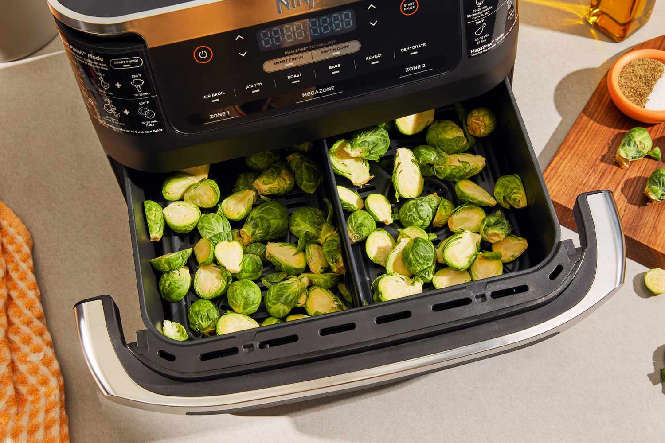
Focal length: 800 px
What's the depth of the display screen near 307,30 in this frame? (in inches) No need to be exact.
About 23 in

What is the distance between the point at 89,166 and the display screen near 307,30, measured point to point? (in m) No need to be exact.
About 0.36 m

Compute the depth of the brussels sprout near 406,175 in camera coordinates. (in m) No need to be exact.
About 0.69 m

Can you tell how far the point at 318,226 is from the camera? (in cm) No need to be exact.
About 69 cm

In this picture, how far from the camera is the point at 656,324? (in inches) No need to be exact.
About 29 in

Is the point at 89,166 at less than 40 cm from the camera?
No

